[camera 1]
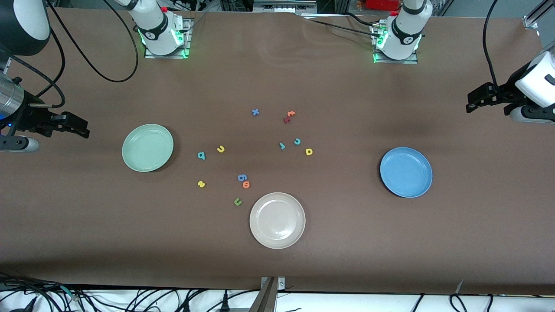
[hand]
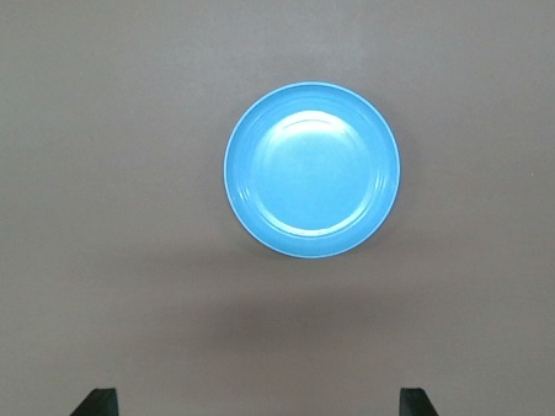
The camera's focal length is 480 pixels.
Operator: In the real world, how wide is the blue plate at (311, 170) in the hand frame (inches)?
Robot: 7.8
